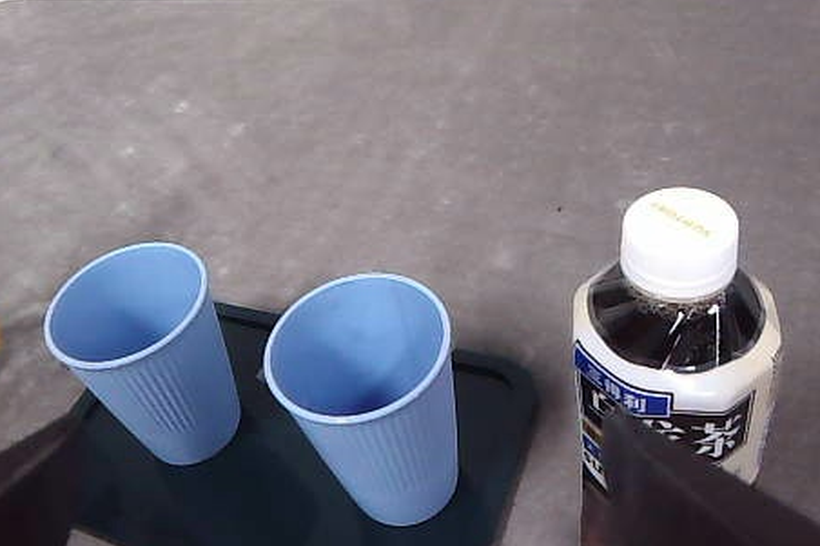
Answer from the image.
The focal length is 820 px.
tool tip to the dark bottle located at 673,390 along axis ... 0.101 m
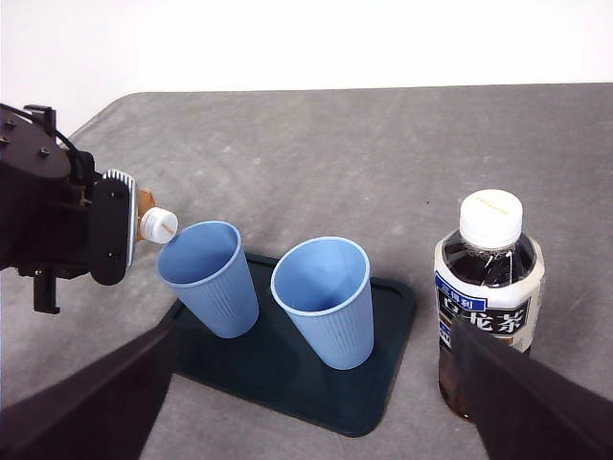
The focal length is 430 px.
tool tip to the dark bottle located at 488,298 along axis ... 0.102 m
